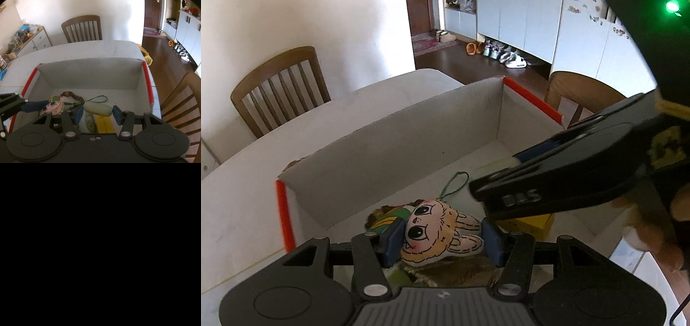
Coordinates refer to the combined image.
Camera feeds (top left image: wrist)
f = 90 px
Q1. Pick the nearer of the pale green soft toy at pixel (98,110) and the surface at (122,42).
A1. pale green soft toy at pixel (98,110)

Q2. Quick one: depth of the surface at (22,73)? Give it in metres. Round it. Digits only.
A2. 0.41

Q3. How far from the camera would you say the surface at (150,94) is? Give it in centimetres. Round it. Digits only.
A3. 13

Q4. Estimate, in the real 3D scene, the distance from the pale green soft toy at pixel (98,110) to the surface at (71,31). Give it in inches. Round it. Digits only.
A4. 44

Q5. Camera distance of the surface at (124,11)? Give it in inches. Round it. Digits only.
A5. 30

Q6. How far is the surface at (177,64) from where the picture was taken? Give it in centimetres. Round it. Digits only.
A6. 123

